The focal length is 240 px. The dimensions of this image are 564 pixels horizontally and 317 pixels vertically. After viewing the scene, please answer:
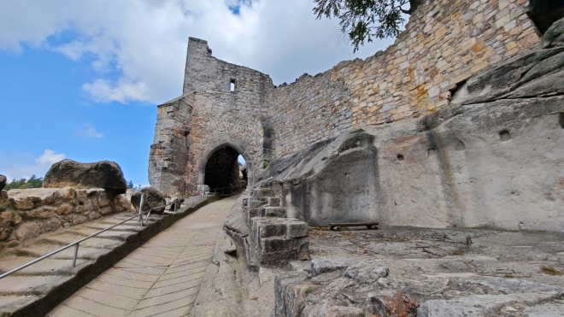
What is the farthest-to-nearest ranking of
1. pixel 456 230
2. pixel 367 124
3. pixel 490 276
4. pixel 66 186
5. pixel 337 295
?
pixel 367 124, pixel 66 186, pixel 456 230, pixel 490 276, pixel 337 295

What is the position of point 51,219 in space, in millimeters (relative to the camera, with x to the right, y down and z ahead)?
(-3336, 879, 3488)

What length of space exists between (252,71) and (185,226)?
1050cm

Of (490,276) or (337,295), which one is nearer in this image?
(337,295)

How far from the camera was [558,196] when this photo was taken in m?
2.83

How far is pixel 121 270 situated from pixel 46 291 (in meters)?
0.90

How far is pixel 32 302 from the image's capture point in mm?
1972

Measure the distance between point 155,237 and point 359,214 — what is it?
12.7ft

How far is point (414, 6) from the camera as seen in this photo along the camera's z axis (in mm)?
7332

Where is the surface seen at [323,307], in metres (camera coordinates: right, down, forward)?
(0.19, 0.66, 1.08)

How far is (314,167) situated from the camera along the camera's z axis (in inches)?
180

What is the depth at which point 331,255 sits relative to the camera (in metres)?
2.47

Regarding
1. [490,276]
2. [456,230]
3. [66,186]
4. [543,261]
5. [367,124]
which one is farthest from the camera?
[367,124]

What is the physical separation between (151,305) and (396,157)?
4.23 meters

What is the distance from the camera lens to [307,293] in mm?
1266

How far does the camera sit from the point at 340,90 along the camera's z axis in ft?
24.6

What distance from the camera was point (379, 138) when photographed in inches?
186

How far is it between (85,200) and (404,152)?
5.69m

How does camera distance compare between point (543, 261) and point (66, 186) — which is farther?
point (66, 186)

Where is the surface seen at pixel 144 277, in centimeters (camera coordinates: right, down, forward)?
(-162, 140, 284)

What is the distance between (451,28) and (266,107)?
30.6 feet

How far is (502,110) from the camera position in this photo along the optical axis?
3229 millimetres

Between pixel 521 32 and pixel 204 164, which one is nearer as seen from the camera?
pixel 521 32
